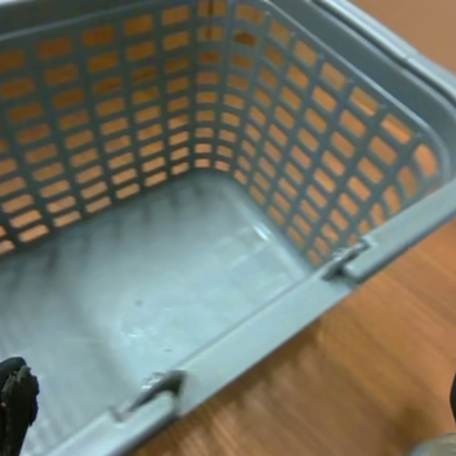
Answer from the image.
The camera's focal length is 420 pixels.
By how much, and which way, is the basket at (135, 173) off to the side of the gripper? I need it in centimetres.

left by 11.9

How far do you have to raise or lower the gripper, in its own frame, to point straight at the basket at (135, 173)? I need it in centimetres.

down by 7.2

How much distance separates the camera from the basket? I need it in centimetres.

46.2

